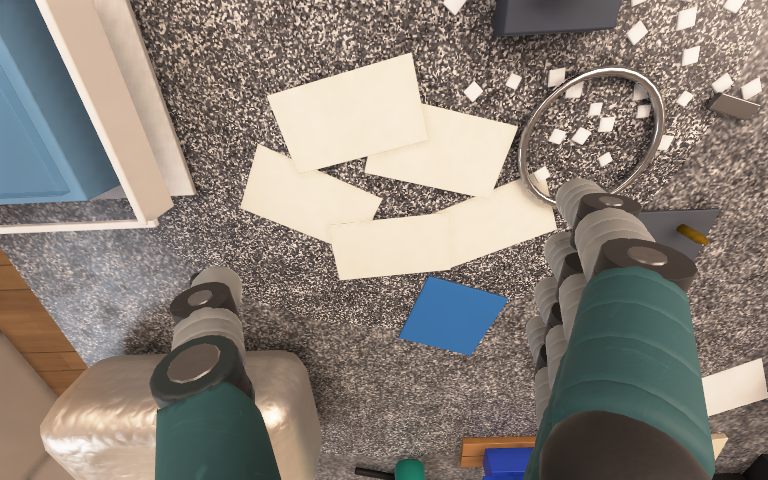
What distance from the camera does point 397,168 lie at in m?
0.386

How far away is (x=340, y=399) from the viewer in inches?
23.91

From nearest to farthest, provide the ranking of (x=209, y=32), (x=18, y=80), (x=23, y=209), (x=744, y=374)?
(x=18, y=80) < (x=209, y=32) < (x=23, y=209) < (x=744, y=374)

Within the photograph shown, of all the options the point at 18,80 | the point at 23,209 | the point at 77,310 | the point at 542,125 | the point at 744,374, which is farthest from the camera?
the point at 744,374

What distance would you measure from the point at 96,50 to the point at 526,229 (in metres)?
0.485

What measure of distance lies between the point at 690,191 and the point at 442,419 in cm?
54.7

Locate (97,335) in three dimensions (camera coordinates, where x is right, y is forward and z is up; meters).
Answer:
(-0.468, 0.526, -0.156)

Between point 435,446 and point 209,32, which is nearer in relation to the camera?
point 209,32

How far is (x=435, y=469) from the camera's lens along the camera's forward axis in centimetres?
73.1

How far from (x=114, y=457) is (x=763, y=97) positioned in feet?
2.932

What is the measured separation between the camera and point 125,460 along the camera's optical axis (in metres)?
0.433

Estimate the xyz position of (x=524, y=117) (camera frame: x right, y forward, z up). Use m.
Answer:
(0.157, 0.361, 0.137)

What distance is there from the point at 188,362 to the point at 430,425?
66.8 centimetres

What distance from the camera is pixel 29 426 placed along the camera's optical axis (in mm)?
1633

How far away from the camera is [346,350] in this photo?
54.3 centimetres

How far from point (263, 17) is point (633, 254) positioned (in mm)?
372

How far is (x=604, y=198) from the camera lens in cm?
10.1

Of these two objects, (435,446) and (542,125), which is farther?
(435,446)

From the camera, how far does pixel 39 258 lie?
17.84 inches

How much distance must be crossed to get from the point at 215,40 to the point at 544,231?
0.440 m

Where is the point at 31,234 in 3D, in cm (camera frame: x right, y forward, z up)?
(-47.5, 43.4, 0.7)

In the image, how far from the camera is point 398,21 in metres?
0.317

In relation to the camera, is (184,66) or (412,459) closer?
(184,66)
